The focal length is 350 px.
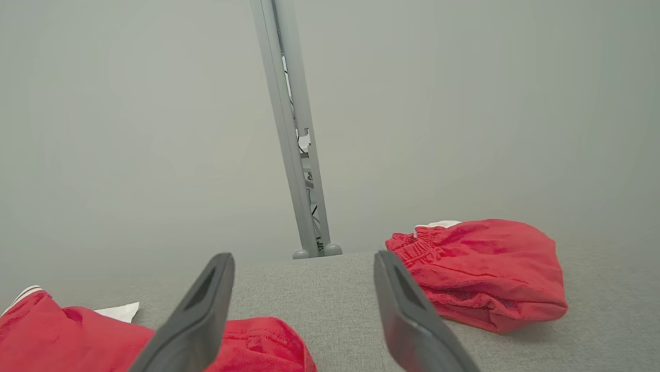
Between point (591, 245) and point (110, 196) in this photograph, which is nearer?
point (591, 245)

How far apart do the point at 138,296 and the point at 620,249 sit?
1.937 feet

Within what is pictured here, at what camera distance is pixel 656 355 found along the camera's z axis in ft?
0.83

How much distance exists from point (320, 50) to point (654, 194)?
717 millimetres

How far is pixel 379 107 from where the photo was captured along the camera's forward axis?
0.70 metres

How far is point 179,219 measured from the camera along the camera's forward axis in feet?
2.49

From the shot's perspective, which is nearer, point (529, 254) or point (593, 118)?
point (529, 254)

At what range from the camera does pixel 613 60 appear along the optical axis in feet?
2.14

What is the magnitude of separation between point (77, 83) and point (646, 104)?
3.586 feet

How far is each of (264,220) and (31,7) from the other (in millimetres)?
627

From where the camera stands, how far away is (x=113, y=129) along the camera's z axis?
2.298ft

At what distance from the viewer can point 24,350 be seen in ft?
0.94

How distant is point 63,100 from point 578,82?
100.2 centimetres

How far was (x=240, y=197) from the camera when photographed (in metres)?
0.74

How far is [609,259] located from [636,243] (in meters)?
0.49

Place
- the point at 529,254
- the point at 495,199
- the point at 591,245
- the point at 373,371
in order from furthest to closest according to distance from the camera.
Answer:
1. the point at 495,199
2. the point at 591,245
3. the point at 529,254
4. the point at 373,371

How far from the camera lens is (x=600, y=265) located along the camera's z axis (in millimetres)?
383

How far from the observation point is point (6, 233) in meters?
0.77

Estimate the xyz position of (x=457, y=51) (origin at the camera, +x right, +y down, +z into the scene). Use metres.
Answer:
(0.230, -0.242, 0.661)

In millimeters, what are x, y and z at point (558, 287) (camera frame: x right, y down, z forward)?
(179, 81, 282)

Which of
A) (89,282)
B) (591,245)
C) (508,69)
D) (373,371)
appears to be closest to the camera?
(373,371)

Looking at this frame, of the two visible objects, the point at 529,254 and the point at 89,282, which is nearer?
the point at 529,254

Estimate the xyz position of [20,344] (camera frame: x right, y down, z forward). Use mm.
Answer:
(-296, 152, 294)
